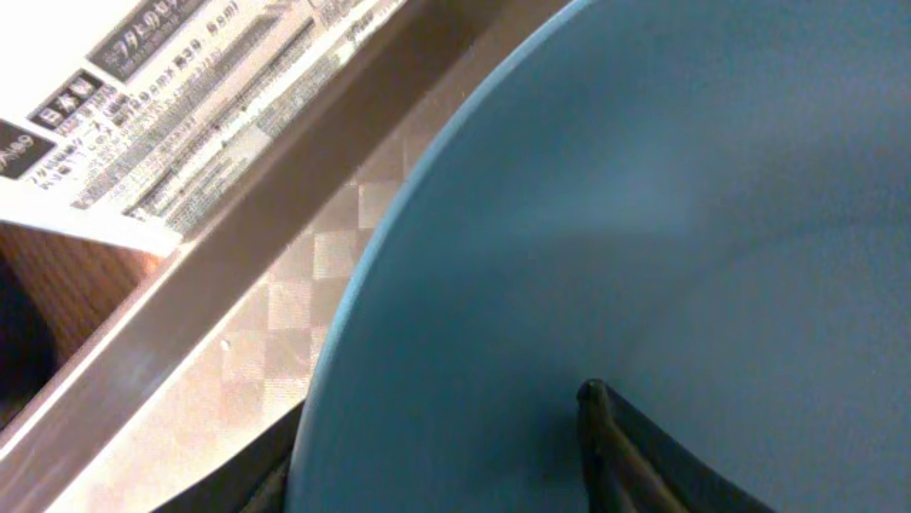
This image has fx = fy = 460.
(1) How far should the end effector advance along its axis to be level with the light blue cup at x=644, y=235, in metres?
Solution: 0.012 metres
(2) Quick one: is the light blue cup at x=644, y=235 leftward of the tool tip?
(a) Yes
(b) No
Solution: b
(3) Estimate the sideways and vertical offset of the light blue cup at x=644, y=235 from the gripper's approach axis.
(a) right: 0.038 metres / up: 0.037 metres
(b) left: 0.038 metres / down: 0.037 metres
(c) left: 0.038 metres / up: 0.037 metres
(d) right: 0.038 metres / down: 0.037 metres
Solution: a
